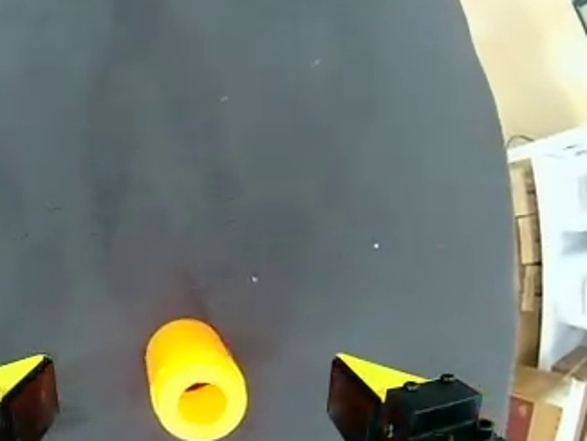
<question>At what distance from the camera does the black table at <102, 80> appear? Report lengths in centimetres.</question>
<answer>13.7 centimetres</answer>
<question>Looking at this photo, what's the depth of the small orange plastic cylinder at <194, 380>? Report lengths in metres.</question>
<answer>0.097 metres</answer>
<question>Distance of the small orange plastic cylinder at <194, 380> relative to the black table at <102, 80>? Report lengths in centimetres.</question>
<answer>12.3 centimetres</answer>
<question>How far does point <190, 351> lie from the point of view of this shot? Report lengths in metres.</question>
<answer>0.111 metres</answer>
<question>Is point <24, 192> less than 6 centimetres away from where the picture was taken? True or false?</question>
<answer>false</answer>
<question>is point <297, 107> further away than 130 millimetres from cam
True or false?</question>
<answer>true</answer>
